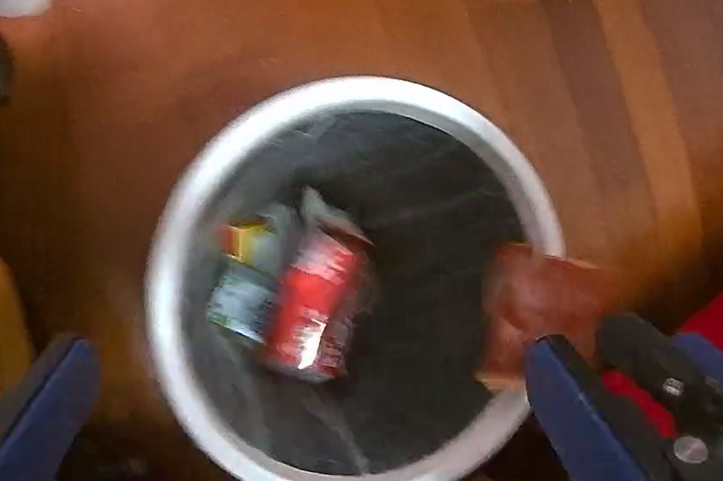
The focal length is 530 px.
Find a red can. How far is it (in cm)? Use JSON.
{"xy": [325, 285], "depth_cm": 41.8}
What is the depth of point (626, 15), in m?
0.706
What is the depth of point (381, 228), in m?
0.495
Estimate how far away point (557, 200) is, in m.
0.639
